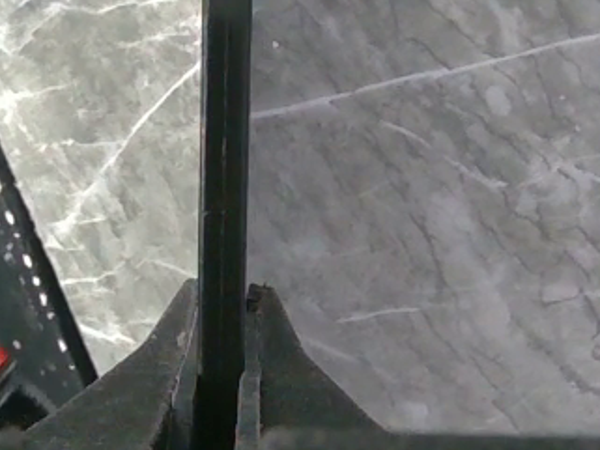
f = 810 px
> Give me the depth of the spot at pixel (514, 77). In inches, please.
9.8 in
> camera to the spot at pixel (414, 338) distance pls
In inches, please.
10.8 in
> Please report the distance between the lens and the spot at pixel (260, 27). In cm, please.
29.3 cm
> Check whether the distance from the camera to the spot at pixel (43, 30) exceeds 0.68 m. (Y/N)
N
